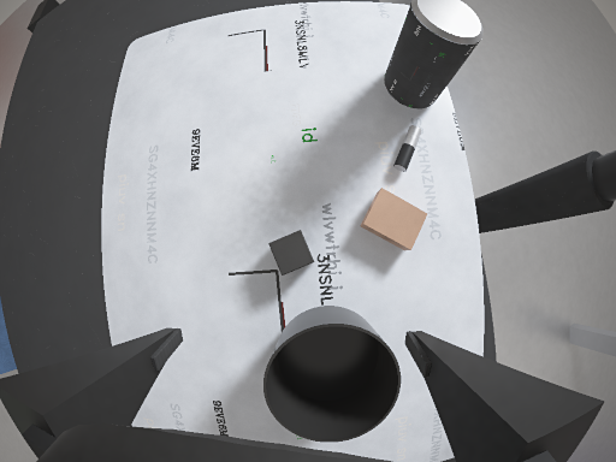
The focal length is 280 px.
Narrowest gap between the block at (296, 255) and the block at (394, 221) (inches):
2
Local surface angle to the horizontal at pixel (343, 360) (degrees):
0
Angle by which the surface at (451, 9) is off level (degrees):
0
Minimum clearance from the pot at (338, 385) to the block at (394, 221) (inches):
3
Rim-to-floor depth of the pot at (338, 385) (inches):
3
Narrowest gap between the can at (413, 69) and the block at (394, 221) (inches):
4
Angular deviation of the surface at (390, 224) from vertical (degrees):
90
